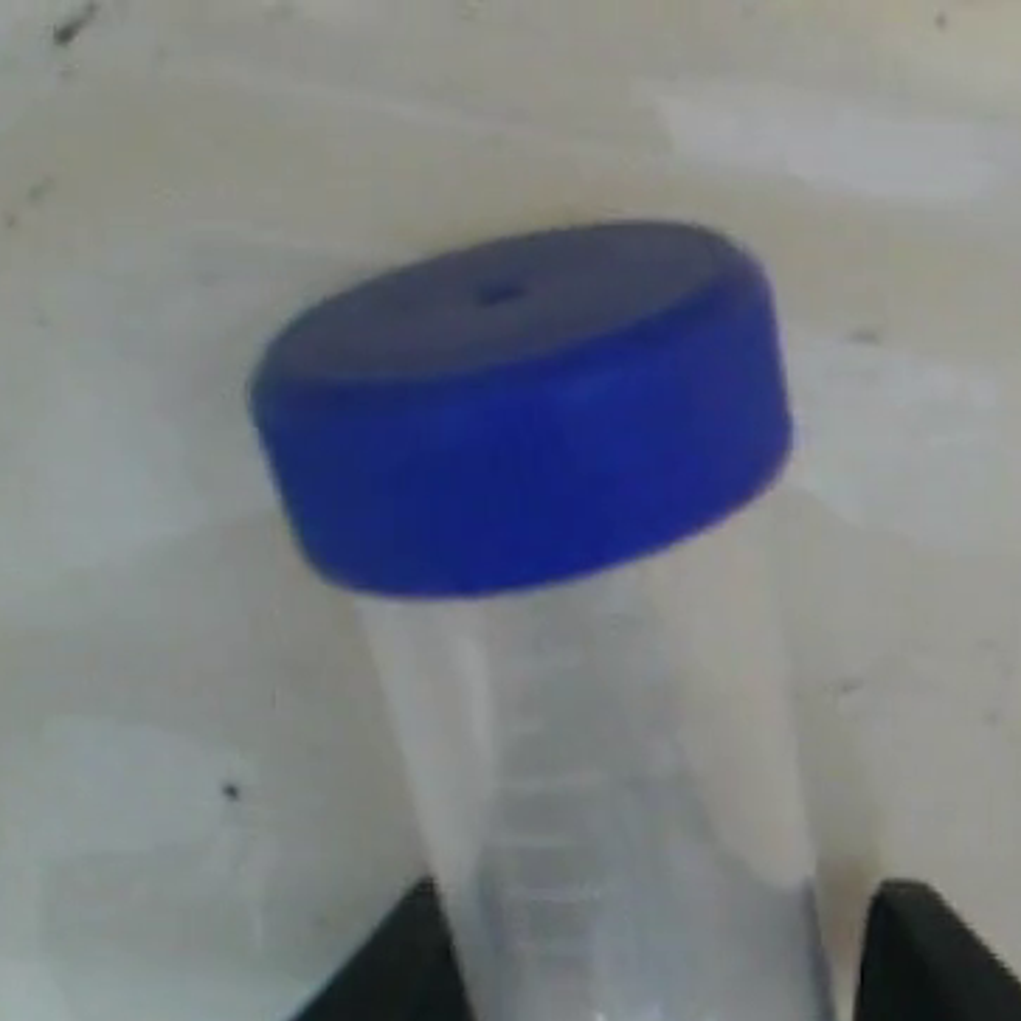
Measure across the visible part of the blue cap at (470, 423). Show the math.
True size ≈ 3.3 cm
Edge pixels: (275, 466), (783, 355)
Size in the image = sqrt((783 - 275)^2 + (466 - 355)^2) = 520 px
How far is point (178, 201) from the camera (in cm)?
10.0
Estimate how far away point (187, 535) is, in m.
0.108
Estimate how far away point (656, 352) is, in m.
0.081
